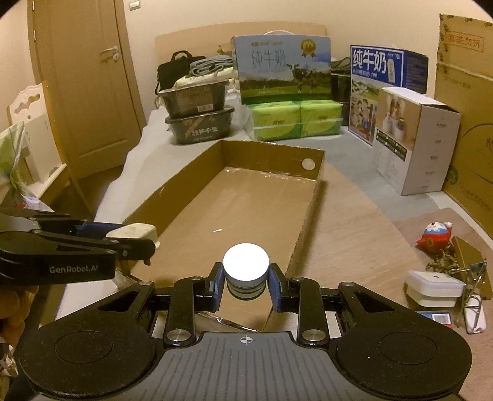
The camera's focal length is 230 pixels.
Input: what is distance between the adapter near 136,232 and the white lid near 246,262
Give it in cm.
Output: I'd say 12.2 centimetres.
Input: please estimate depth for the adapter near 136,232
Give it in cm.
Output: Roughly 19.2 centimetres from the viewpoint.
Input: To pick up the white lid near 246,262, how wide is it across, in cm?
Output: About 2.5 centimetres, judging by the image.
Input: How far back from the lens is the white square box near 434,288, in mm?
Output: I'd say 168 millimetres.
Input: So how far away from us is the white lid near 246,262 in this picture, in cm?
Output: I'd say 12.3 centimetres.
